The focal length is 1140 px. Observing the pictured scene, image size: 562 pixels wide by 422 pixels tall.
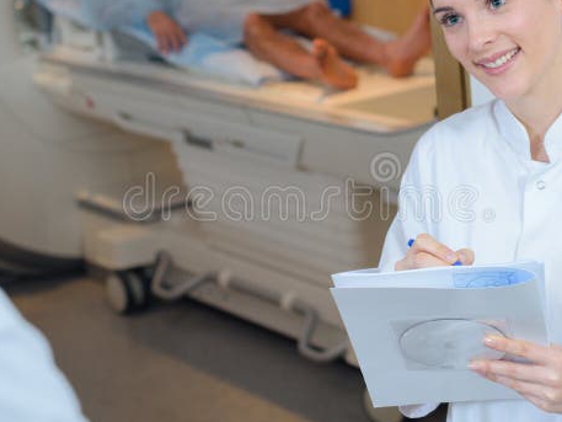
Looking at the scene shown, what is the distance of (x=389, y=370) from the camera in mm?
1332

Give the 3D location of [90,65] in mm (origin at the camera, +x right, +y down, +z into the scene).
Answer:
(-580, -442, 3483)

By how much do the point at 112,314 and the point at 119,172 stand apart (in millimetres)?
583

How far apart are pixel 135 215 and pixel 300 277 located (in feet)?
2.72

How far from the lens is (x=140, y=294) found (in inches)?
138

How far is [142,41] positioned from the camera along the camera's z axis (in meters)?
3.51

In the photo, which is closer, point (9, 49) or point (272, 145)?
point (272, 145)

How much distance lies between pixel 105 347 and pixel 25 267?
674mm

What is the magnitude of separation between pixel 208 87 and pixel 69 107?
0.83m

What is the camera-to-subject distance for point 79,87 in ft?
11.4

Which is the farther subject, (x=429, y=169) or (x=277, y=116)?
(x=277, y=116)

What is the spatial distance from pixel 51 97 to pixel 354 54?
43.0 inches

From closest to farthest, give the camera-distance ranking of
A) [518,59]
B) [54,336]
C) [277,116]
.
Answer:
1. [518,59]
2. [277,116]
3. [54,336]

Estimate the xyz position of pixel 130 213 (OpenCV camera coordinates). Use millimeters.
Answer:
(-471, 7, 3599)

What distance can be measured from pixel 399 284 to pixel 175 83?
6.67 ft

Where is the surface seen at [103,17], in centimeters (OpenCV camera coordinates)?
(-53, -58, 343)

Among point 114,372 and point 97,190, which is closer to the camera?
point 114,372

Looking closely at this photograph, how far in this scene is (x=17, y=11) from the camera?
385cm

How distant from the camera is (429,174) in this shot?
4.73 feet

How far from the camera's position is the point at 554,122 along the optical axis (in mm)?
1340

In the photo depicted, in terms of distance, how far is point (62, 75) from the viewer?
3.65 m

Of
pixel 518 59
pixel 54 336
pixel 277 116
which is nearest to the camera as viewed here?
pixel 518 59

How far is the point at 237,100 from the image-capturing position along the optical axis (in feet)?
9.37
